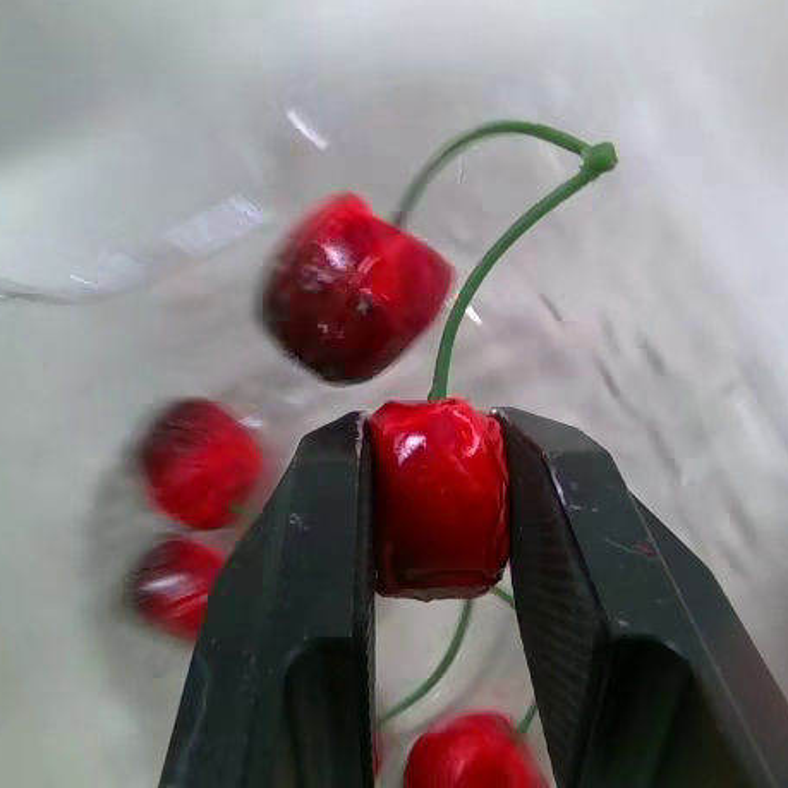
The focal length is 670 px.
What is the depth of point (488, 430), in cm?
9.0
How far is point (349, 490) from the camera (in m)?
0.073
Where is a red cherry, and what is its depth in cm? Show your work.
Pixel: (356, 289)
Endpoints: (300, 360), (397, 228)
Span in pixels = √((397 - 300)² + (360 - 228)²) = 164 px
True span ≈ 2.7 cm
Distance = focal length · true span / span in pixels = 670 · 2.7 / 164 = 11.0 cm
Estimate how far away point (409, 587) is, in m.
0.088
